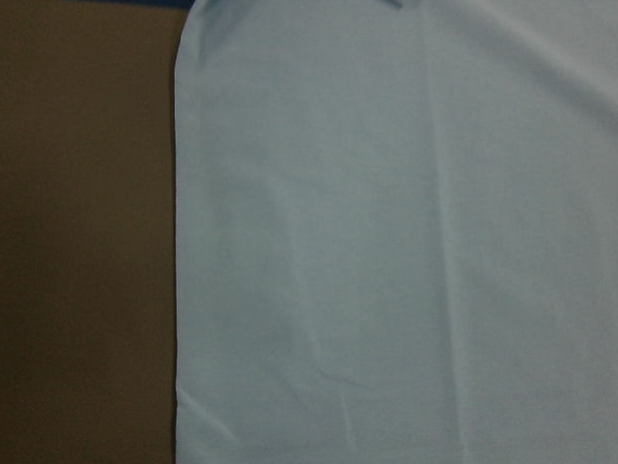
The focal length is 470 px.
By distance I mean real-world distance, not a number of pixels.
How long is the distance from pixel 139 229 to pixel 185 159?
0.042m

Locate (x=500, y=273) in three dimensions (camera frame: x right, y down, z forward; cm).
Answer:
(10.8, 2.4, 26.3)

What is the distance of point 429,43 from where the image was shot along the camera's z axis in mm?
274

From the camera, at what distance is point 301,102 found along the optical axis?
0.840 feet

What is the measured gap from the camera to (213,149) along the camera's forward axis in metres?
0.244

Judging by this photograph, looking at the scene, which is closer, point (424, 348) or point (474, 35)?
point (424, 348)

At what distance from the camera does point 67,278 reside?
223 mm

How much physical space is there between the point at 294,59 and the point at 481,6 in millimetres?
123

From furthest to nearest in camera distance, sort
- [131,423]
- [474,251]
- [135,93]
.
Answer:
[474,251]
[135,93]
[131,423]

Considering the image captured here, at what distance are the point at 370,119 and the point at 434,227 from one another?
0.071 m

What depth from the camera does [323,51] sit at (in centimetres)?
26.2

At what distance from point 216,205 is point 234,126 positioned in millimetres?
44

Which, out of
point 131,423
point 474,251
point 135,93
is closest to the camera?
point 131,423

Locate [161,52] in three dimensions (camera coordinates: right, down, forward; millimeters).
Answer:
(-78, -94, 245)

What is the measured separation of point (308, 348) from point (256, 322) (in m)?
0.030

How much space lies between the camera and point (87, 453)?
0.215 meters

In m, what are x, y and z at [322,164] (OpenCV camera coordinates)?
(0.007, -0.037, 0.254)

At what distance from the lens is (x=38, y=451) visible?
0.211 metres

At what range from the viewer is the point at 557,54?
0.289 m

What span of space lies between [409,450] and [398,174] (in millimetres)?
147

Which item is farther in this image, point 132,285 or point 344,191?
point 344,191

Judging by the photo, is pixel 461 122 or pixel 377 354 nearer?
pixel 377 354

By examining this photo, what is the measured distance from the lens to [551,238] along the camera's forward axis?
27.2 centimetres
